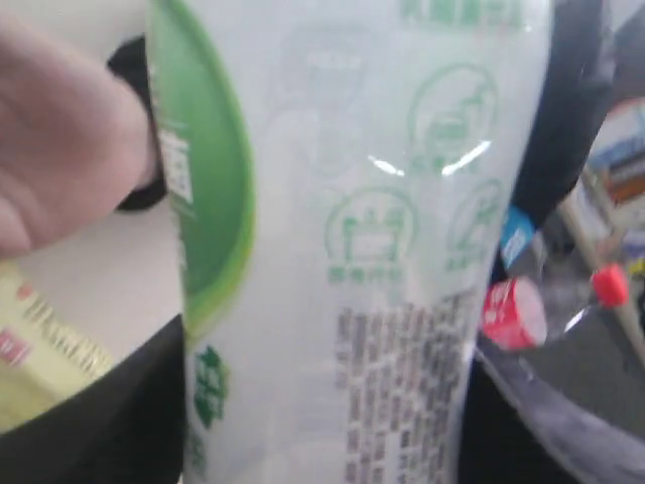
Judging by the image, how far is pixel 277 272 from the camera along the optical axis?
0.073 metres

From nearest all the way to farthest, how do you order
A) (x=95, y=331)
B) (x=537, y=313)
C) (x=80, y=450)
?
(x=80, y=450)
(x=95, y=331)
(x=537, y=313)

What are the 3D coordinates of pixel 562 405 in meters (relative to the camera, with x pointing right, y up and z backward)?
(0.039, -0.030, -0.080)

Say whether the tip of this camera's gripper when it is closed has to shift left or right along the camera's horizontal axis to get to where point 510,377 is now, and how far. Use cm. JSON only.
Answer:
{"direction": "right", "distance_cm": 3.2}

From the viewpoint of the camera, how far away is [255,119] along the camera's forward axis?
0.066 metres

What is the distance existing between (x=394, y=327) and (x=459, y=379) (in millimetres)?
21

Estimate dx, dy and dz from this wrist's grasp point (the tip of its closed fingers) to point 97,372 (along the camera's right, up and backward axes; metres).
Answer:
(-0.128, -0.054, -0.163)

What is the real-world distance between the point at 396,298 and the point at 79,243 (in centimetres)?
34.0

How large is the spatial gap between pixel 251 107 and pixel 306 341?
0.118 ft

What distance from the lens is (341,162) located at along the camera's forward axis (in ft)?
0.224

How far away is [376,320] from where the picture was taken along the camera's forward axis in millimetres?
77

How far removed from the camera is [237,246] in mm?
72

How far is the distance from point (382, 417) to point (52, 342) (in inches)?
9.78

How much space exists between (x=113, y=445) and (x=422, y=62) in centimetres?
6.8

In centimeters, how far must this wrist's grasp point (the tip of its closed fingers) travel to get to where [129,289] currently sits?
29.5

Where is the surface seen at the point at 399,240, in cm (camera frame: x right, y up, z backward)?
(1.2, -0.3, -7.4)

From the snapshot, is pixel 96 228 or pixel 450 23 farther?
pixel 96 228

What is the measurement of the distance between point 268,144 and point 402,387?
4.6 centimetres

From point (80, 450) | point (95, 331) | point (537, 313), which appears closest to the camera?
point (80, 450)

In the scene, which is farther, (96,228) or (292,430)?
(96,228)

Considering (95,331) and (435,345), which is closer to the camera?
(435,345)

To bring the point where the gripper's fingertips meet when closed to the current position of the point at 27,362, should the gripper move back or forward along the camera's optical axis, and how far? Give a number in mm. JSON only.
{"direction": "forward", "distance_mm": 142}

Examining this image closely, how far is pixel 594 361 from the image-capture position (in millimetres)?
1604

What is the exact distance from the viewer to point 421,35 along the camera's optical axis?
6.6 centimetres

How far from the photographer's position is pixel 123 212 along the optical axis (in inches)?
15.53

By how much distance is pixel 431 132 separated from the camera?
0.233ft

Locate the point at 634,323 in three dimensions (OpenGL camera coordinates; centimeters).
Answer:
(81.4, -26.8, -130.1)
